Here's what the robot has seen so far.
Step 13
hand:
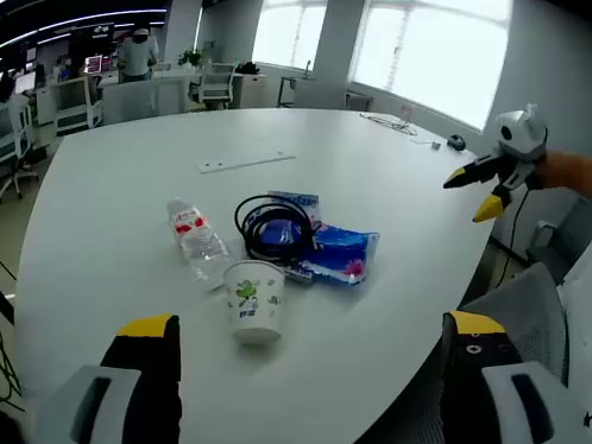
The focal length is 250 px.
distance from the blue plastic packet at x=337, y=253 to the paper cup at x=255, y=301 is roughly 156mm
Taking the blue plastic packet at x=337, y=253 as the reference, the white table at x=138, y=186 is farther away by 107mm.
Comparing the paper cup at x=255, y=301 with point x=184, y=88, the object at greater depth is point x=184, y=88.
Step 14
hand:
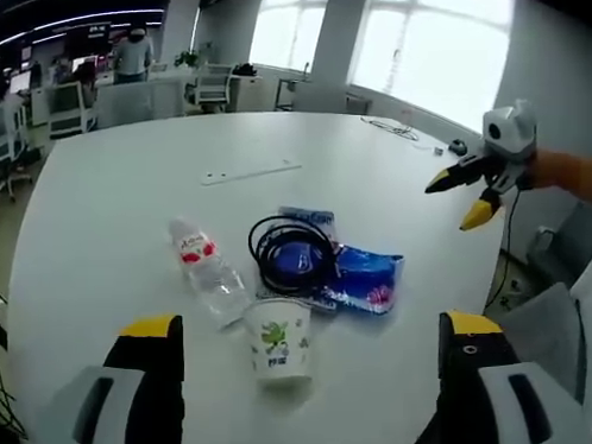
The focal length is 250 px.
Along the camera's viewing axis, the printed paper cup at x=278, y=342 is 211mm out.
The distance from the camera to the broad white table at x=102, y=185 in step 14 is 438mm.
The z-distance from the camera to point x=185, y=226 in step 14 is 336mm.
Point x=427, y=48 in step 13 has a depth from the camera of 1857mm.
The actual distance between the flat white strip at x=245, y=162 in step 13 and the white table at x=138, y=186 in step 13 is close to 286mm.
